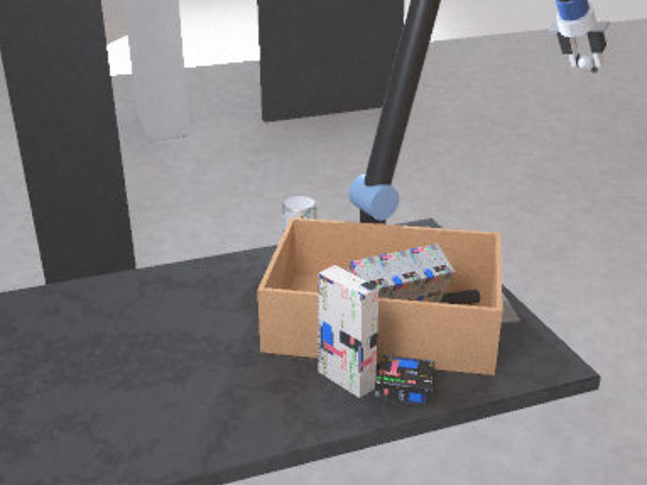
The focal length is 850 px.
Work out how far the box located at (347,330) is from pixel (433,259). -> Estimated: 0.23 m.
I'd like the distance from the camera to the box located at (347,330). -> Looks like 1.25 m.
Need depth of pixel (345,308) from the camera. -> 1.23 m, roughly.
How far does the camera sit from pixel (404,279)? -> It's roughly 1.35 m from the lens.
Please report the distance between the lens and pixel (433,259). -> 1.39 m, roughly.
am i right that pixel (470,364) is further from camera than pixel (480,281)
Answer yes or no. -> no
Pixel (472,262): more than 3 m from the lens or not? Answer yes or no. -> no
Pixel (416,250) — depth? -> Pixel (416,250) sits about 1.39 m away.
